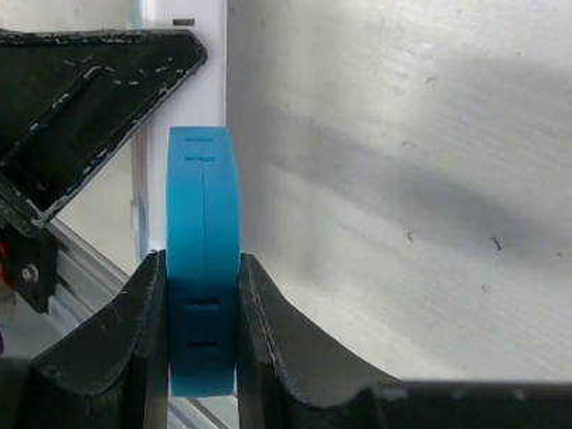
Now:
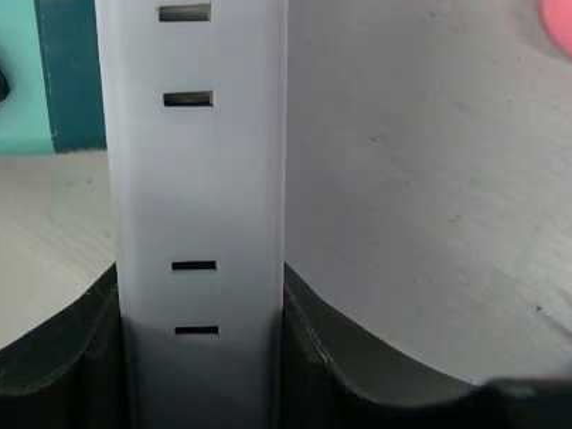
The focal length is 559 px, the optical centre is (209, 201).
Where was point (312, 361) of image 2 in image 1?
on the gripper
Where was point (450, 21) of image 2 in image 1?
out of view
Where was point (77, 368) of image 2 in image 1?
on the gripper
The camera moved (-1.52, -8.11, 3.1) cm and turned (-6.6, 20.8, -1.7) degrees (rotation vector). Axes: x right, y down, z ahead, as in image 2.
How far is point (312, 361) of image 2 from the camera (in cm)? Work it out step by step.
In image 1: it moves with the camera, so can't triangulate
Estimated depth: about 7.8 cm
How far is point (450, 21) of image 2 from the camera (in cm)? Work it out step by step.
In image 1: out of view, so can't triangulate
Estimated depth: about 13.5 cm
